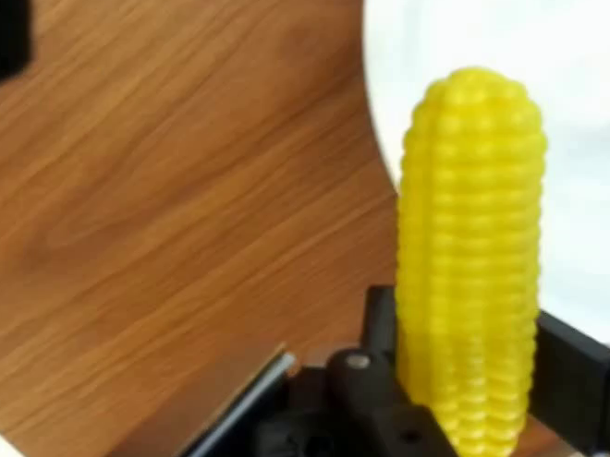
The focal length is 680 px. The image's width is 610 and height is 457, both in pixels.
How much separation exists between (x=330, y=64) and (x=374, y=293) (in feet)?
0.393

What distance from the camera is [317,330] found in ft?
0.955

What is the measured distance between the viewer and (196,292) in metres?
0.285

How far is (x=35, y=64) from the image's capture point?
0.828 feet

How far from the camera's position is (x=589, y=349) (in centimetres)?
12.7

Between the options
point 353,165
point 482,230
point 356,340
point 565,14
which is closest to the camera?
point 482,230

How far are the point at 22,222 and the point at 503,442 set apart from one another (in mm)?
209

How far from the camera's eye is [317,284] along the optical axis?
11.17 inches

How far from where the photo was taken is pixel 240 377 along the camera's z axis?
118 mm

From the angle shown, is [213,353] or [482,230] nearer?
[482,230]

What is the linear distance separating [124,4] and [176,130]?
0.047 m

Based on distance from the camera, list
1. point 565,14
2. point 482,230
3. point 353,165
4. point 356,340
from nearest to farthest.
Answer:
point 482,230
point 565,14
point 353,165
point 356,340

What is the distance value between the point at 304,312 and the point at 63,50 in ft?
0.450

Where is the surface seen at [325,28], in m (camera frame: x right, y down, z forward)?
(0.008, -0.072, 0.247)

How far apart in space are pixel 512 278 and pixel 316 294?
0.159m

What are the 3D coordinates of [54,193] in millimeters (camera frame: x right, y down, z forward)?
(-97, -13, 270)

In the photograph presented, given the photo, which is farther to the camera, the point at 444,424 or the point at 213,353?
the point at 213,353

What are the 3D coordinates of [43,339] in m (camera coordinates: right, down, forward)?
(-0.111, 0.047, 0.293)

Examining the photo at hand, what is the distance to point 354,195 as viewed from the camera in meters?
0.269

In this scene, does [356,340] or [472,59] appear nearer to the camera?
[472,59]

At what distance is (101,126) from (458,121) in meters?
0.172

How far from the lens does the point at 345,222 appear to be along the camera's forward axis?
274mm

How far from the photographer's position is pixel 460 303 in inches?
5.20
